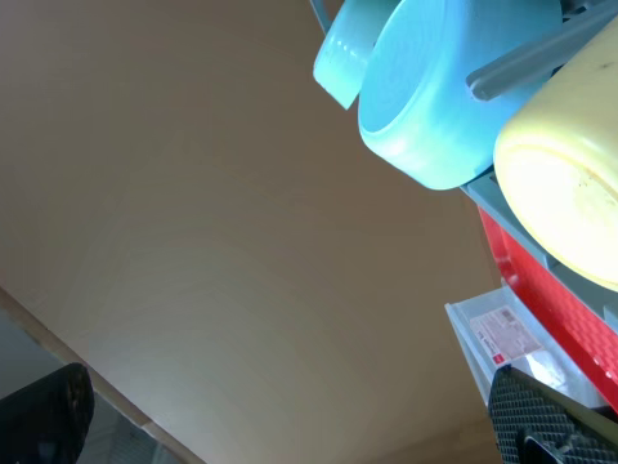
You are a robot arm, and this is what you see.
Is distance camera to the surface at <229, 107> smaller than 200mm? No.
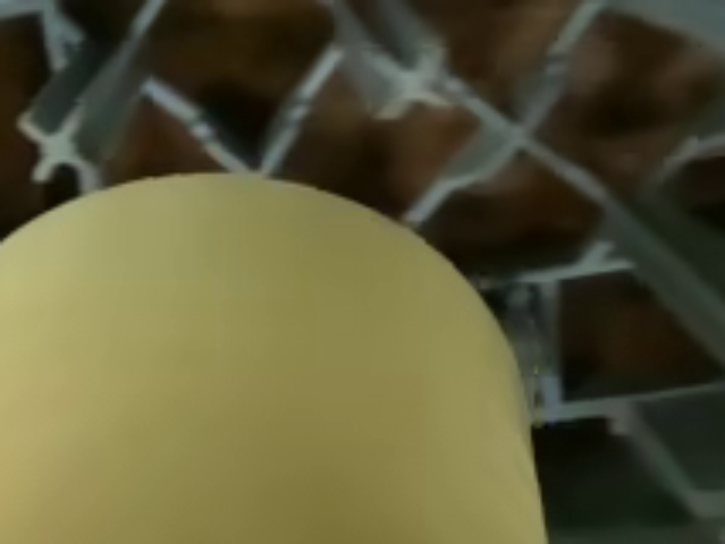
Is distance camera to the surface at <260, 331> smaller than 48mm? No.
